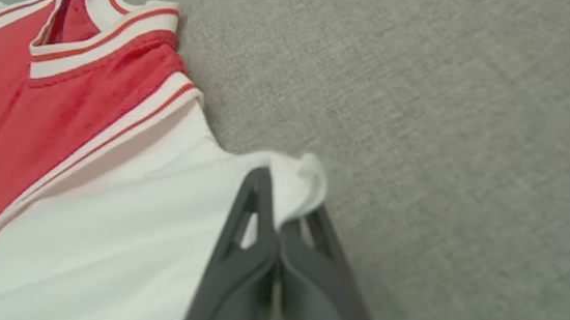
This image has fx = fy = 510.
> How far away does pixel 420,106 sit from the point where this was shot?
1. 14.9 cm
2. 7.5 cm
1
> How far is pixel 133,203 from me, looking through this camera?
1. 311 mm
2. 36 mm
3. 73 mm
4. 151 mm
4
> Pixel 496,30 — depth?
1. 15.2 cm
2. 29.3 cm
1
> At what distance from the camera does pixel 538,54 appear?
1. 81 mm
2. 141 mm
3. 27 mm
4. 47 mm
2
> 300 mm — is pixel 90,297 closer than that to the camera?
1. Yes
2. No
1
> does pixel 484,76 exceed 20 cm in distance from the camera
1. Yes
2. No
2
